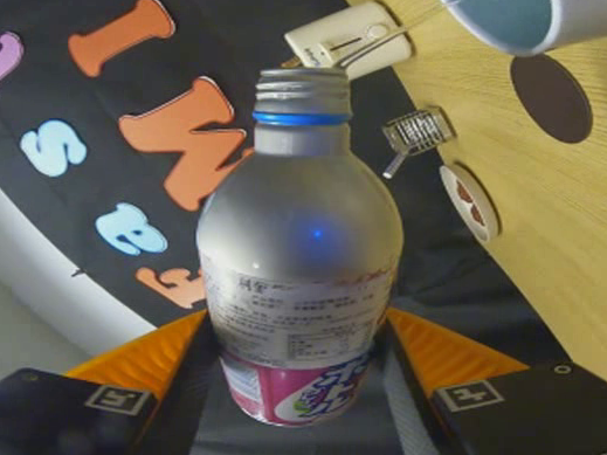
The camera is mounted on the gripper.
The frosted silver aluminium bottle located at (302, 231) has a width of 2.2 inches.
